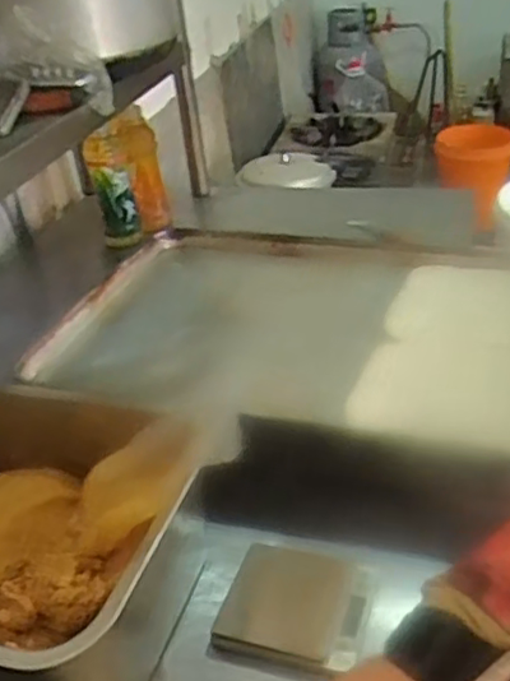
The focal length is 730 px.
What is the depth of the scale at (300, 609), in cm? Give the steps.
Edges: (225, 597), (365, 630)
Actual span ≈ 12.6 cm
Span in the image = √((365 - 225)² + (630 - 597)²) = 144 px
Distance from the camera = focal length · actual span / span in the image = 730 · 12.6 / 144 = 63.9 cm
